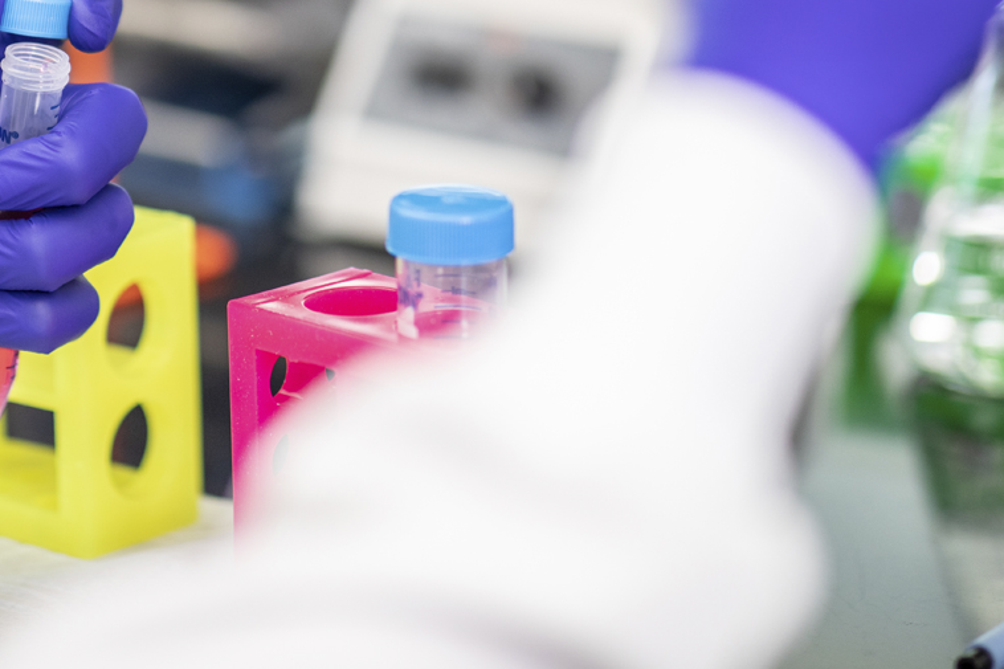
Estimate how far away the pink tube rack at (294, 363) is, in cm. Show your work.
Edges: (235, 299), (236, 520)
Real span ≈ 7.1 cm
Span in pixels = √((236 − 235)² + (520 − 299)²) = 221 px
Focal length ≈ 3660 px
Distance from the camera = focal length × real span ÷ span in pixels = 3660 × 7.1 ÷ 221 = 117.6 cm
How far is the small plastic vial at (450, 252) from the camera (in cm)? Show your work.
Edges: (447, 185), (447, 337)
Real span ≈ 4.6 cm
Span in pixels = 337 − 185 = 152 px
Distance from the camera = focal length × real span ÷ span in pixels = 3660 × 4.6 ÷ 152 = 110.8 cm
